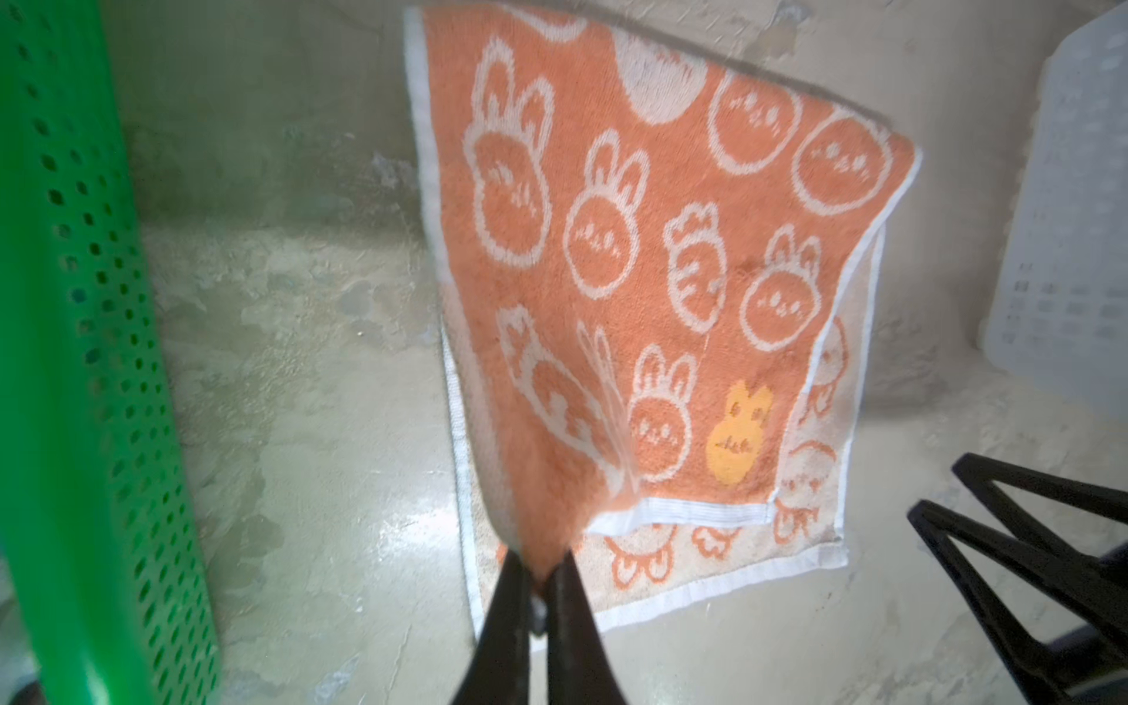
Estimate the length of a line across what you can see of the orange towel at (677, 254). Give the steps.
Actual size: about 24.2 cm
Edges: (654, 44), (707, 523)
Size in pixels = sqrt((707 - 654)^2 + (523 - 44)^2) = 482 px
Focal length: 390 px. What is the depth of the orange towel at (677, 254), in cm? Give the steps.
Depth = focal length * actual size / size in pixels = 390 * 24.2 / 482 = 19.6 cm
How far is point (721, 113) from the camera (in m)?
0.194
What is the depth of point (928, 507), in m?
0.208
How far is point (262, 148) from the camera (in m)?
0.151
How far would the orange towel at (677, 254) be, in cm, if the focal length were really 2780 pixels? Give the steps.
Depth = focal length * actual size / size in pixels = 2780 * 24.2 / 482 = 139.6 cm
